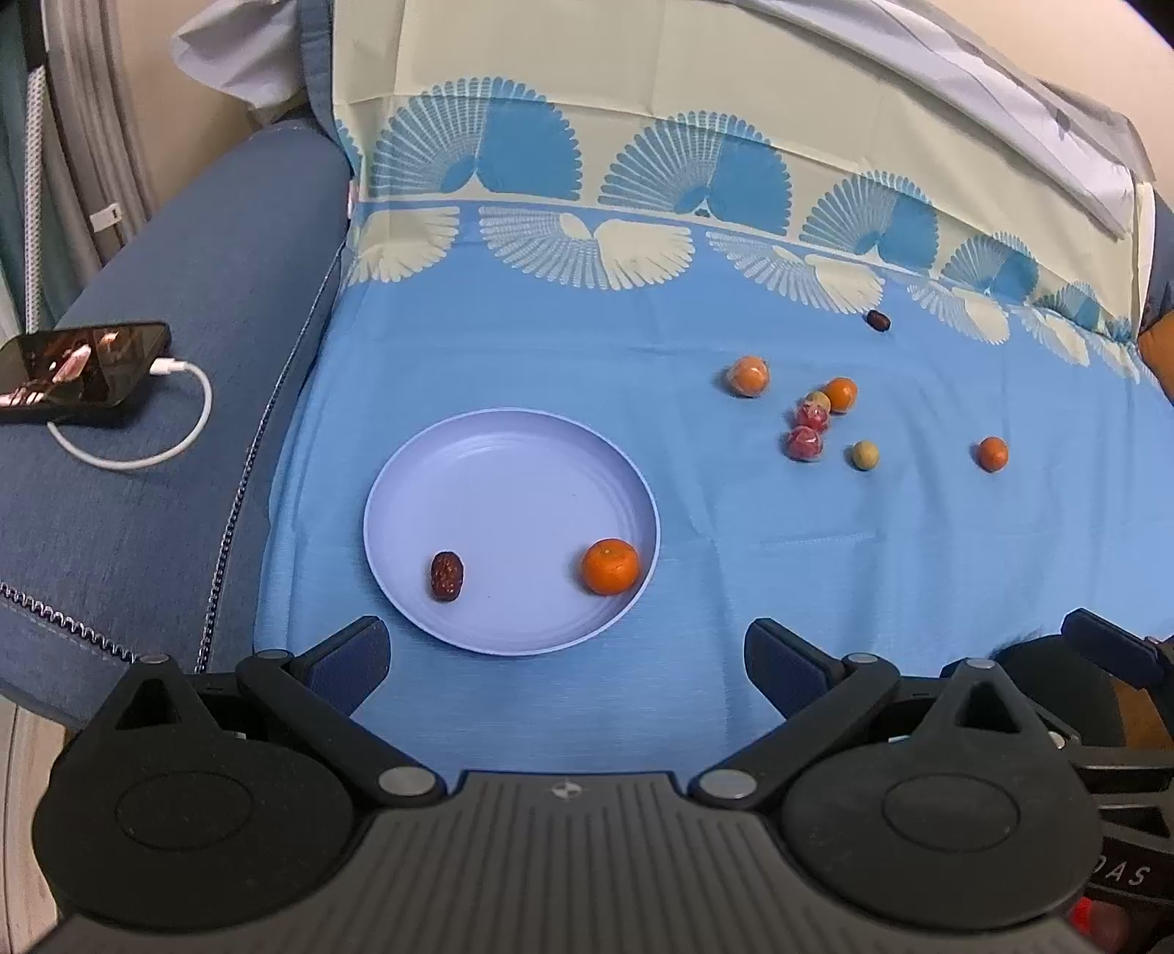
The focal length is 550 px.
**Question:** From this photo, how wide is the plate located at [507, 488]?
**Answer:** It's about 20.0 centimeters across.

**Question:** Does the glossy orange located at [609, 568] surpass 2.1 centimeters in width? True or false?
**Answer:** true

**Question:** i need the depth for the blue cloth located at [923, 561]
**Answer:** Somewhere near 39.4 centimeters.

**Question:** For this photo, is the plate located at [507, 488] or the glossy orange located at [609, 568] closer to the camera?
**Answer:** The closer one is the glossy orange.

